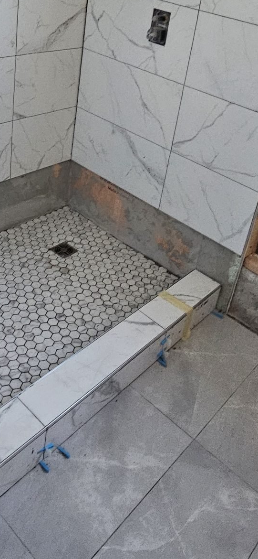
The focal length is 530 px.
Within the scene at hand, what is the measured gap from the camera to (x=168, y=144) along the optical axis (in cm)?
256

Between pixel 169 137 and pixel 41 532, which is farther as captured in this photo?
pixel 169 137

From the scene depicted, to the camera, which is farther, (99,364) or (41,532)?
(99,364)

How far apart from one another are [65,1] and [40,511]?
2161 millimetres

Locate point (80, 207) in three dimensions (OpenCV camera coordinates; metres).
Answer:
(-0.29, -0.44, 3.20)

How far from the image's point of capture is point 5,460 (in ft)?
6.00

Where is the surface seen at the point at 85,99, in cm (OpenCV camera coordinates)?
(-24, -100, 283)

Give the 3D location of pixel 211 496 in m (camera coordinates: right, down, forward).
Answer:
(0.27, 0.70, 2.02)

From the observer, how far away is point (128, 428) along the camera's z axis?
2.17 m

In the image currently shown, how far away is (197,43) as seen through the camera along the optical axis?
2.22 metres

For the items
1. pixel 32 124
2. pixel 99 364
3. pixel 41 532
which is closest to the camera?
pixel 41 532

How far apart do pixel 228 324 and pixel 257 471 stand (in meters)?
0.74

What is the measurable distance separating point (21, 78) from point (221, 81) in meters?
0.99

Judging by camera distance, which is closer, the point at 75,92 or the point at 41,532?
the point at 41,532

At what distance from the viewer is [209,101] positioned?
230 centimetres

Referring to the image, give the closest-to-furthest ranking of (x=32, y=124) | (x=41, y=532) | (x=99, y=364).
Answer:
1. (x=41, y=532)
2. (x=99, y=364)
3. (x=32, y=124)

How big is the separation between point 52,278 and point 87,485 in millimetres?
1005

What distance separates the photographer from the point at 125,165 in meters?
2.81

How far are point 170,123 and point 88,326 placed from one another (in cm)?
102

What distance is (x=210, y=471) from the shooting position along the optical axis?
82.0 inches

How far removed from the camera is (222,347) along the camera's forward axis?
8.40 feet

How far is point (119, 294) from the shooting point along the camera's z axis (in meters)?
2.67

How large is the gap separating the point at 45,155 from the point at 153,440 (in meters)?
1.57
